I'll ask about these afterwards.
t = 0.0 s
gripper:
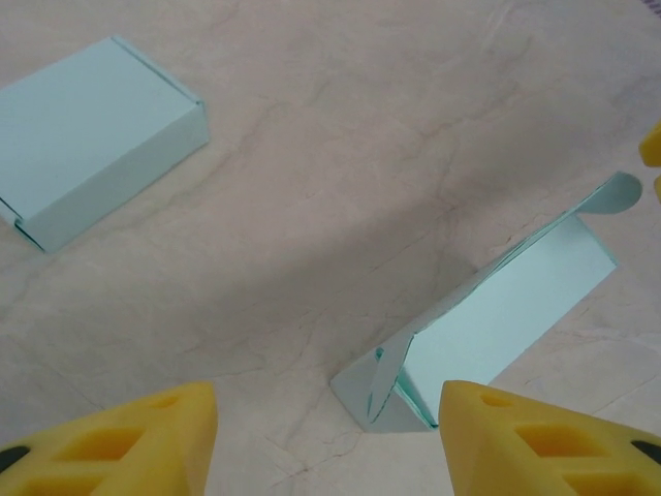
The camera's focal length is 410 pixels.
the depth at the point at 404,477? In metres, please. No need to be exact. 0.25m.
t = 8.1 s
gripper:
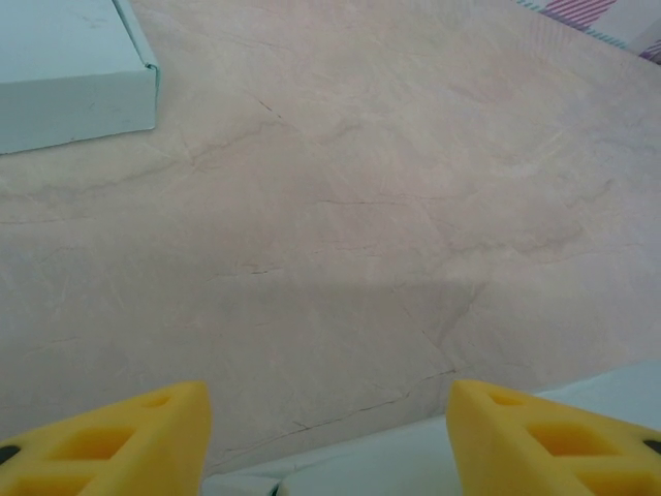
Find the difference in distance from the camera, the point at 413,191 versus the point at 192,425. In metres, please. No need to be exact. 0.20m.
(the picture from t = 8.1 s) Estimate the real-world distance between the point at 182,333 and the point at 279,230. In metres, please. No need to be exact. 0.08m.
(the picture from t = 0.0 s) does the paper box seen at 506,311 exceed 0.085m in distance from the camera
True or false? True.
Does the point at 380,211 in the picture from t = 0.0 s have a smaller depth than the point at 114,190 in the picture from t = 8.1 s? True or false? False.
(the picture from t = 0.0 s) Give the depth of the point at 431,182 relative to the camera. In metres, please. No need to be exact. 0.36m.
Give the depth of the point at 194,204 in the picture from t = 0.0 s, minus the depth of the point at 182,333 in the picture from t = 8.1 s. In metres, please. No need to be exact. 0.13m.
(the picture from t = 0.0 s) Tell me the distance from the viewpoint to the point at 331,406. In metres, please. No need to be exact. 0.27m.
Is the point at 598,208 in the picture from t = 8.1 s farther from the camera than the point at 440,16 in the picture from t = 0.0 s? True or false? False.
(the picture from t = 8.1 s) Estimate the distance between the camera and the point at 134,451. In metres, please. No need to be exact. 0.06m.
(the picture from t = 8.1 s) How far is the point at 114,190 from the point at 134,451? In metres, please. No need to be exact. 0.17m.
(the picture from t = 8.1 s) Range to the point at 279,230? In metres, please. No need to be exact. 0.23m.
